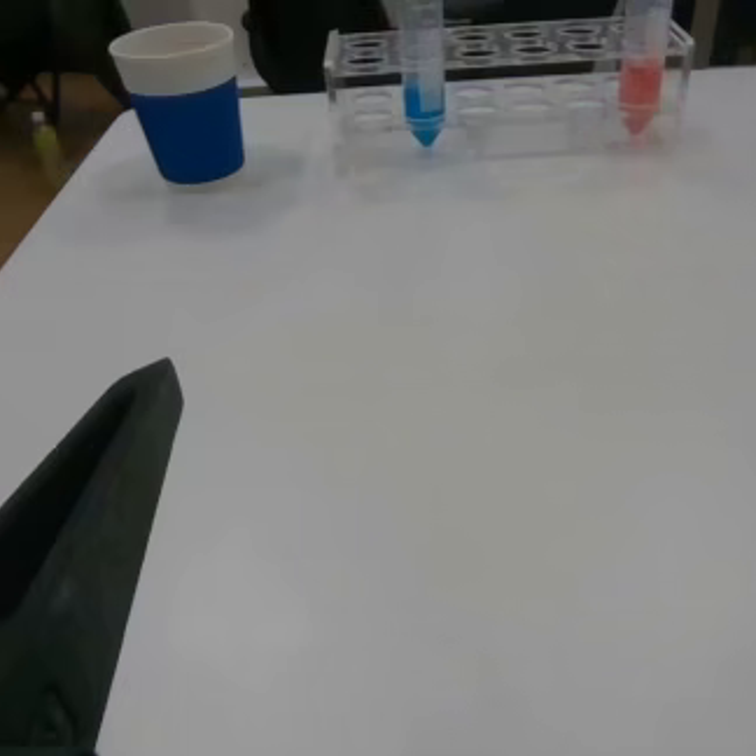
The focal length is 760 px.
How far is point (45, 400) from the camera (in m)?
0.35
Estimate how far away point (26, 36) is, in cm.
233.5
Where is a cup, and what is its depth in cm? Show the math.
Pixel: (178, 66)
Endpoints: (134, 108), (237, 98)
Span in the image = sqrt((237 - 134)**2 + (108 - 98)**2) = 103 px
Actual span ~ 6.4 cm
Distance from the camera = focal length * actual span / span in the image = 760 * 6.4 / 103 = 47.2 cm
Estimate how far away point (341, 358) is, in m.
0.36
